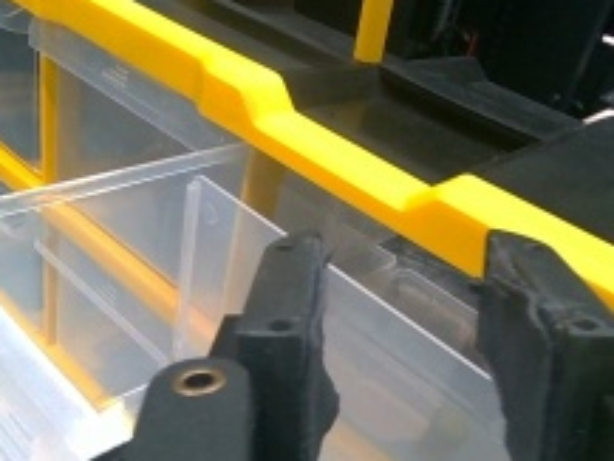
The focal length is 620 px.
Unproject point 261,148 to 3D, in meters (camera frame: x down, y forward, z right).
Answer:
(-0.023, 0.177, -0.012)

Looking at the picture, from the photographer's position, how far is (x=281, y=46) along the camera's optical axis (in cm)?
21.6

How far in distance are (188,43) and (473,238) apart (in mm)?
113

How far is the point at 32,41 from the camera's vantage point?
244mm

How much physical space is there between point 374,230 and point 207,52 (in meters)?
0.076

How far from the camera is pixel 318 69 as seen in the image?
0.202 meters

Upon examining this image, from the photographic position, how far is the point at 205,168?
18.0 centimetres

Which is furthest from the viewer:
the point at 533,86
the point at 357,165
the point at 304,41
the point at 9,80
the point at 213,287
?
the point at 533,86

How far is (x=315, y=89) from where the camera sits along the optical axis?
0.643 feet

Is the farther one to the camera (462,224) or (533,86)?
(533,86)

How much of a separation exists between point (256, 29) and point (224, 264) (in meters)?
0.098

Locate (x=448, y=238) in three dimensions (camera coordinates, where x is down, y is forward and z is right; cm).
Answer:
(0.2, 14.5, 3.4)

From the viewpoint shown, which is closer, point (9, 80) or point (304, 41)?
point (304, 41)

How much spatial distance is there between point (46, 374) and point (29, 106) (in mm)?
229

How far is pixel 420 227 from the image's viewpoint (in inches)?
5.88

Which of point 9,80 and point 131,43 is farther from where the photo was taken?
point 9,80

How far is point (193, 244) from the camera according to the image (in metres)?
0.186

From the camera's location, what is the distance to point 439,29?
1720 millimetres

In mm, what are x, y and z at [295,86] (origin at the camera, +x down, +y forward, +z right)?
(-44, 190, -3)

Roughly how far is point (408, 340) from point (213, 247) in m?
0.066

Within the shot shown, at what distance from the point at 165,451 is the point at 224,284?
0.408 ft

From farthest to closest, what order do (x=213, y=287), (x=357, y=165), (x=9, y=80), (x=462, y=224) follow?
(x=9, y=80), (x=213, y=287), (x=357, y=165), (x=462, y=224)

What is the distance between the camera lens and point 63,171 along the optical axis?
0.920 feet
